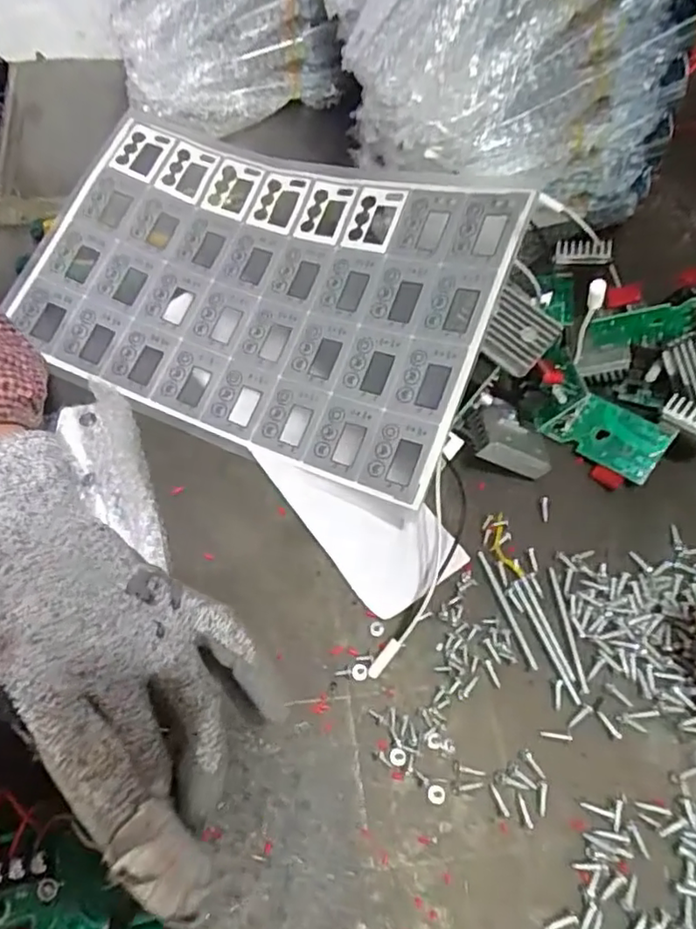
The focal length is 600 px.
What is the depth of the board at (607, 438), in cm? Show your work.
Edges: (563, 411), (659, 462)
True span ≈ 6.1 cm
Span in pixels = √((659 - 563)² + (462 - 411)²) = 109 px
Distance from the camera = focal length · true span / span in pixels = 600 · 6.1 / 109 = 33.6 cm
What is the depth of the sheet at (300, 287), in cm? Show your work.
Edges: (67, 204), (478, 354)
True span ≈ 25.0 cm
Span in pixels = √((478 - 67)² + (354 - 204)²) = 438 px
Distance from the camera = focal length · true span / span in pixels = 600 · 25.0 / 438 = 34.2 cm
